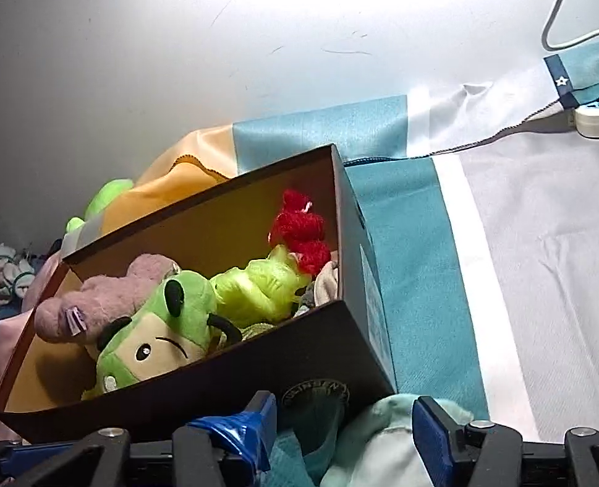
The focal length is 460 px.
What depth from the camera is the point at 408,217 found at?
44.9 centimetres

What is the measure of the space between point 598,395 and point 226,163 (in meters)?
0.518

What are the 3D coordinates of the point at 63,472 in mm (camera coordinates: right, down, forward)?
(-42, 37, 64)

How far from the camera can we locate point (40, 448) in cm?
19.8

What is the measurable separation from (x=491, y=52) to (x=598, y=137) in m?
0.185

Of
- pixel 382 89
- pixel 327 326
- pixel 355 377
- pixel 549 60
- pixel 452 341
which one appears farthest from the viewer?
pixel 382 89

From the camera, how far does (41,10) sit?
0.573 m

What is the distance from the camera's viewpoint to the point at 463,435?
3.57 inches

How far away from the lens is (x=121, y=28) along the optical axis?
0.587m

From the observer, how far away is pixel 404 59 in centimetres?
56.0

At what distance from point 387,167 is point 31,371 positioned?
43.9 centimetres

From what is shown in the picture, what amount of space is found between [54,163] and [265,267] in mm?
583

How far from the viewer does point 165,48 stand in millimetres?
600

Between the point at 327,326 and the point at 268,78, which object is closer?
the point at 327,326

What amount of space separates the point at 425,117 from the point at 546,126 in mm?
152

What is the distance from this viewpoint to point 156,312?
1.140 ft

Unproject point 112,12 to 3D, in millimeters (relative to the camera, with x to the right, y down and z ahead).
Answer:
(-277, -338, 571)

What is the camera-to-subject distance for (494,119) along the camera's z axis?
0.507m

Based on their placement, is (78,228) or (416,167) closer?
(416,167)

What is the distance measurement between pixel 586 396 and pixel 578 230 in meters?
0.161

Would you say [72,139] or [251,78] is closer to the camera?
[251,78]

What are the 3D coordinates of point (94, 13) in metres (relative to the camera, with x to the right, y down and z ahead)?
(-0.307, -0.342, 0.574)

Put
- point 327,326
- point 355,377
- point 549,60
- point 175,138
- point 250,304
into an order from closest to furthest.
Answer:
1. point 327,326
2. point 355,377
3. point 250,304
4. point 549,60
5. point 175,138
